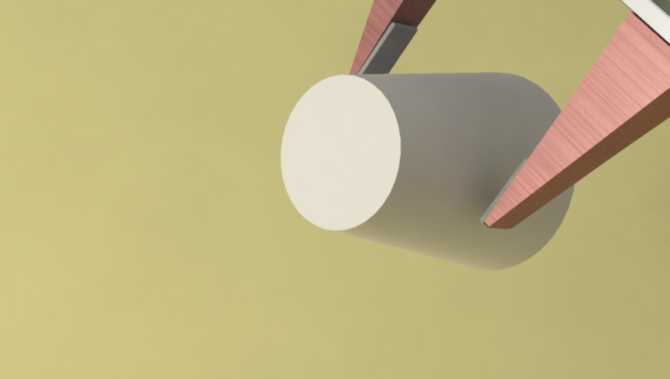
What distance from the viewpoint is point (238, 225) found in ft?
2.343

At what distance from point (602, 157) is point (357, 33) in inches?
11.20

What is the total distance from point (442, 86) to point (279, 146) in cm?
22.5

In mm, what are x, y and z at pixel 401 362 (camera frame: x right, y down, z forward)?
(28, 71, 677)

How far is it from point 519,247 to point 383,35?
83 millimetres

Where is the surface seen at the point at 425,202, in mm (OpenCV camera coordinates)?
(27, 4, 499)

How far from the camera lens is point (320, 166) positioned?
506 millimetres

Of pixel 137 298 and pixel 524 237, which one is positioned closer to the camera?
pixel 524 237

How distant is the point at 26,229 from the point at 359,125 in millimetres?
268

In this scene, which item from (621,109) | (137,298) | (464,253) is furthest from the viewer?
(137,298)

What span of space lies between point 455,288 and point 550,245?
0.149ft

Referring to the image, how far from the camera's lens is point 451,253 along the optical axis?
0.532m

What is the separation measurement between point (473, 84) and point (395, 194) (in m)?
0.059

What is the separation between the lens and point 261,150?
733 millimetres

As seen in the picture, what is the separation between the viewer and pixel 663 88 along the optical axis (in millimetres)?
466

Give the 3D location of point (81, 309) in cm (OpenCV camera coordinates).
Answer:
(-10.8, 5.1, 69.9)

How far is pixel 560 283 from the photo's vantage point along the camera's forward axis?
690 mm

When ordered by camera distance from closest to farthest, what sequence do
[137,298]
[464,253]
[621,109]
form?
[621,109] → [464,253] → [137,298]

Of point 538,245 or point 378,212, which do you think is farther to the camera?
point 538,245

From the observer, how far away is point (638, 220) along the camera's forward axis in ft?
2.304

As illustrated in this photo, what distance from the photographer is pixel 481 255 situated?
539 mm

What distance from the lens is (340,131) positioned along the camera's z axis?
501 mm
